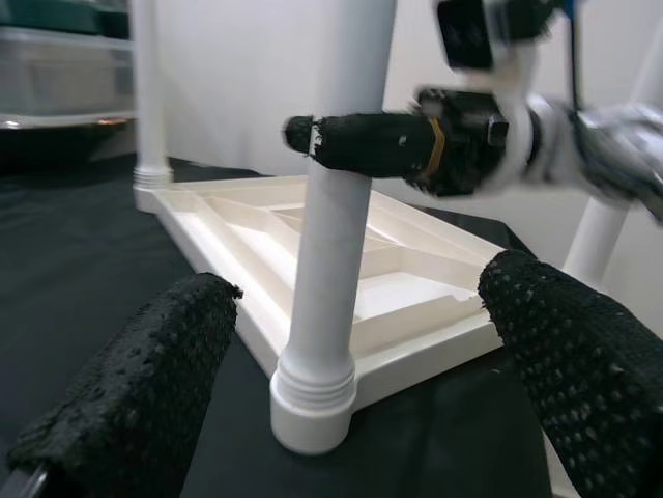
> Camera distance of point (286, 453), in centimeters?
Somewhere near 24.0 cm.
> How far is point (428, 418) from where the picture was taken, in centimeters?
28.4 cm from the camera.
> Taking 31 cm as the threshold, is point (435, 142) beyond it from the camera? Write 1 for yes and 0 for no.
0
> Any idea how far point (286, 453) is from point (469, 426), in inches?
Straight line: 4.9 in.
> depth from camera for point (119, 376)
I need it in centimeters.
About 6.0 cm.
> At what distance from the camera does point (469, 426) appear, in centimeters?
28.3 cm.
